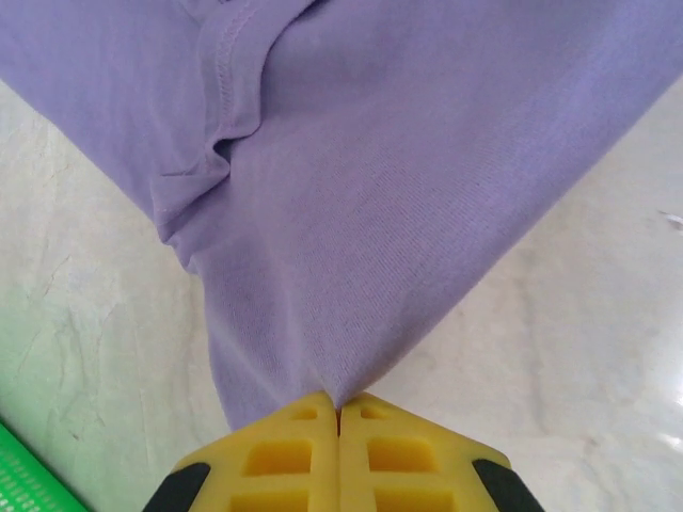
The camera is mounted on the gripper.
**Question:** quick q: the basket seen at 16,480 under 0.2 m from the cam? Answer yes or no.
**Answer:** no

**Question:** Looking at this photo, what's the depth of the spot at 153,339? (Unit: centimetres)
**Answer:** The camera is 26.7 cm from the spot at 153,339.

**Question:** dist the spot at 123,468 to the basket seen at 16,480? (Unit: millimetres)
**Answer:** I get 93 mm.

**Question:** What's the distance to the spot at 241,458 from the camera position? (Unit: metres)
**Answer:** Somewhere near 0.065 m.

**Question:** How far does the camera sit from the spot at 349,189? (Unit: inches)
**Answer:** Its depth is about 6.1 in.

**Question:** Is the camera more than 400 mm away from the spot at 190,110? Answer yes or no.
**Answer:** no

